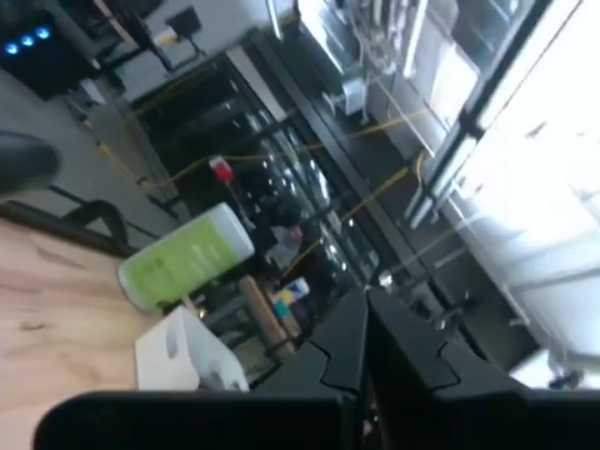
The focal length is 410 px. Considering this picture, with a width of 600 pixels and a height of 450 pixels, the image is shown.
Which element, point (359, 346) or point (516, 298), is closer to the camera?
point (359, 346)

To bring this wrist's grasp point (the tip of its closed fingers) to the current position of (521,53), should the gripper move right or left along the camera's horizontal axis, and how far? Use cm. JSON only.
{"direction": "right", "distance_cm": 99.0}

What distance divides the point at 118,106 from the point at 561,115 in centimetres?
481.5

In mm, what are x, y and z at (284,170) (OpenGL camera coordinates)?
(-178, 657, -4952)

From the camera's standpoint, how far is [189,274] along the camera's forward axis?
2.331 feet

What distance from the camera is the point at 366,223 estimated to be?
459.6cm

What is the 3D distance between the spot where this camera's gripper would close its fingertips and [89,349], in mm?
518

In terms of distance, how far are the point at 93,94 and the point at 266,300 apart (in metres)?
3.664

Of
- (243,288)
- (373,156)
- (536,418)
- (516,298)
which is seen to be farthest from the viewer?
(373,156)

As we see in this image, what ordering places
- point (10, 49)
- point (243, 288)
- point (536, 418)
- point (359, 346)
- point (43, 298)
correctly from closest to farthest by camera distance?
point (536, 418), point (359, 346), point (43, 298), point (243, 288), point (10, 49)

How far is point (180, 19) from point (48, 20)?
60.98 inches

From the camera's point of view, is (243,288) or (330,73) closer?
(243,288)

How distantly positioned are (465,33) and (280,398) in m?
3.357

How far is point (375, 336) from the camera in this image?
0.087 m

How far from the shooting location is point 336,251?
4.537 meters

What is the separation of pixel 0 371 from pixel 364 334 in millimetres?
432

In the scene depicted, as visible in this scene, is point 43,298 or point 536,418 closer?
point 536,418

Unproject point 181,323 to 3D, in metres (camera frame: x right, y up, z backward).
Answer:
(-0.170, -0.143, -0.601)

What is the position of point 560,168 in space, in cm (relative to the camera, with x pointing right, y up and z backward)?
(181.4, 39.6, -267.0)

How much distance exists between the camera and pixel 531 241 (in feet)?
10.900

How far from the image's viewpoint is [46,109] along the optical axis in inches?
151.51

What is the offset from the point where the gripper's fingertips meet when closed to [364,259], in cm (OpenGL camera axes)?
(70.3, -36.2, -434.9)

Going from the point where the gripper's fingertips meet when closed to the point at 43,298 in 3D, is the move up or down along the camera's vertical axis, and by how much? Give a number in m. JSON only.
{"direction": "down", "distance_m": 0.067}

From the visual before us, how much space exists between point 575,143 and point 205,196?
151.98 inches

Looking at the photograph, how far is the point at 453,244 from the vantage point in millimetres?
4343

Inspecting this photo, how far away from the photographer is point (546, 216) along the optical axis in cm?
300.8

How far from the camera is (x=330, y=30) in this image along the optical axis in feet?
16.036
